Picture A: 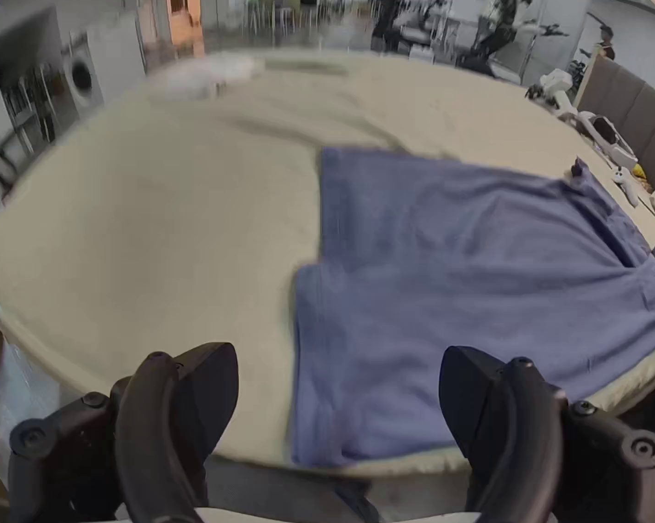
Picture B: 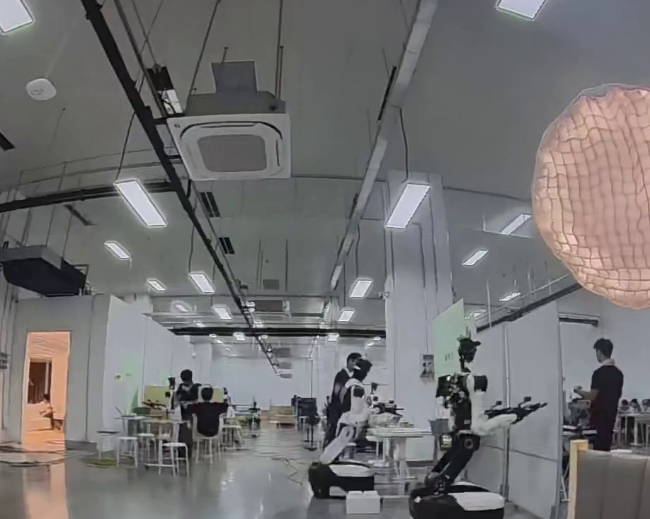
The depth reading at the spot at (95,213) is 7.451 meters.
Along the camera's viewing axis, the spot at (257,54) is 4.873 meters out.
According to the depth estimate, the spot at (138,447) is 5.463 meters from the camera.
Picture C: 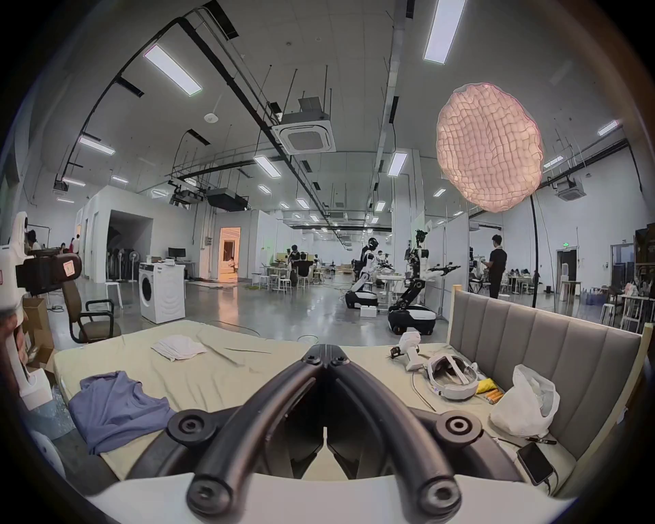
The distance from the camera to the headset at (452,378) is 0.625 meters.
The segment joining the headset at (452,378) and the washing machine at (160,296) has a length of 3.171 meters.
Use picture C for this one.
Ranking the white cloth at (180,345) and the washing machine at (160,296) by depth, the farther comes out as the washing machine.
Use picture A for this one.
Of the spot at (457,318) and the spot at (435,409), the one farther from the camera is the spot at (457,318).
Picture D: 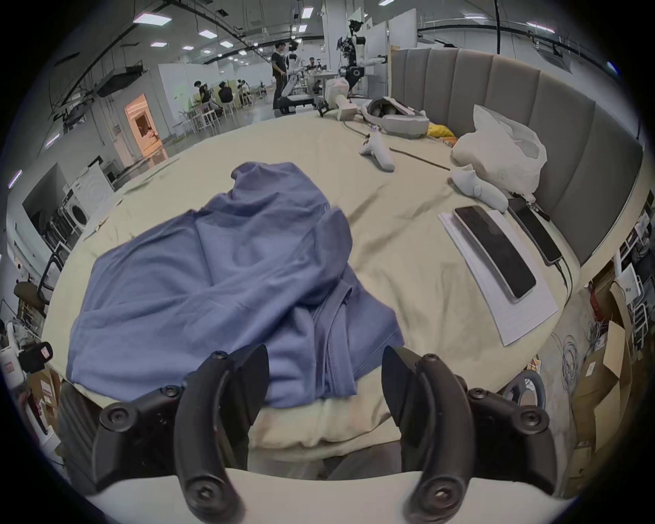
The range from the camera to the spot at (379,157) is 0.357 meters.
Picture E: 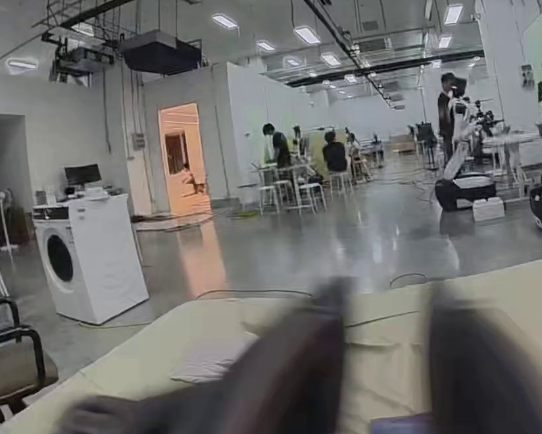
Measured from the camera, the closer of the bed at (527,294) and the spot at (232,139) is the bed at (527,294).
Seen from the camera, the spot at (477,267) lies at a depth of 2.254 meters.
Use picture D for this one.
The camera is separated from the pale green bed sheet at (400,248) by 0.233 meters.
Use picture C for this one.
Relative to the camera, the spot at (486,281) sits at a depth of 2.988 meters.
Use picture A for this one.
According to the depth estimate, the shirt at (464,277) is 0.225 meters from the camera.
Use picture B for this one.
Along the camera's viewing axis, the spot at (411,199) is 4.827 meters out.
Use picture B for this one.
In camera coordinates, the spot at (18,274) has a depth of 5.848 meters.
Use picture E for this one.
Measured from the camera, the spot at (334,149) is 6.691 meters away.
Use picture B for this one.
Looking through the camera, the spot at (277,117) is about 3.276 meters away.
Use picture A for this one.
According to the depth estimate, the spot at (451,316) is 0.204 meters from the camera.
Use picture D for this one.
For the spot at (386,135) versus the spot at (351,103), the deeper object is the spot at (351,103).
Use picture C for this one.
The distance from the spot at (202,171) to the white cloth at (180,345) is 6.162 meters.
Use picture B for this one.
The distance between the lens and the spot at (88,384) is 6.215 meters.
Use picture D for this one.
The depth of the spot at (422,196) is 0.295 meters.
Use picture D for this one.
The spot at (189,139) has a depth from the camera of 3.482 meters.
